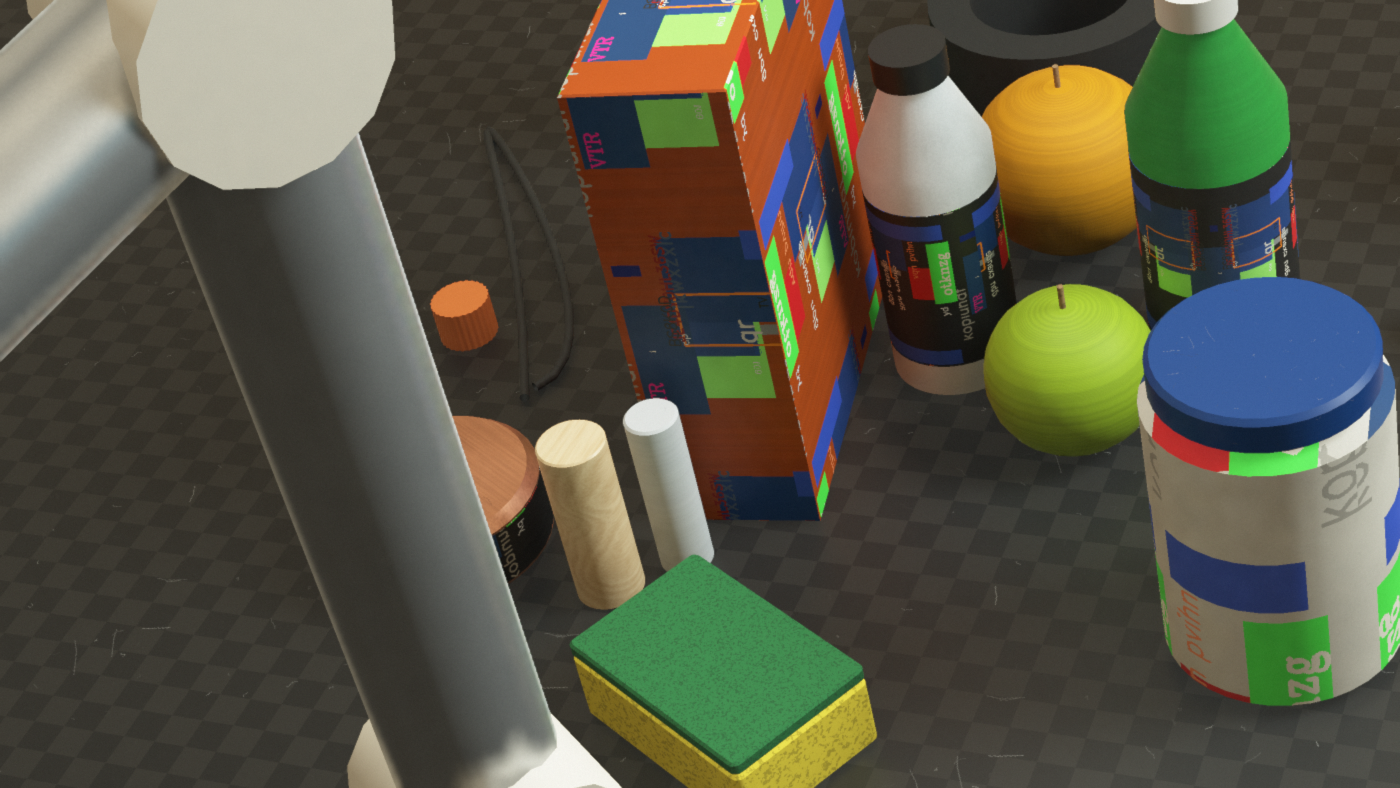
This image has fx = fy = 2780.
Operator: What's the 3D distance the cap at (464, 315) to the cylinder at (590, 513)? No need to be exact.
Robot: About 0.20 metres.
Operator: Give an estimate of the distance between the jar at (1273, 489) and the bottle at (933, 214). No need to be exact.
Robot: About 0.23 metres.
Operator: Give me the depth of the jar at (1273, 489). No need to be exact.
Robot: About 0.90 metres.
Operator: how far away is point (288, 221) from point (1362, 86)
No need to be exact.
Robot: About 0.72 metres.
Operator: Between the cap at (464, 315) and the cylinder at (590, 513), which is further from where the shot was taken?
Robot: The cap.
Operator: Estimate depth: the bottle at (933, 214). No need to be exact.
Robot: About 1.08 metres.
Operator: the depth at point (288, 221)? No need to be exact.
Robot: About 0.65 metres.
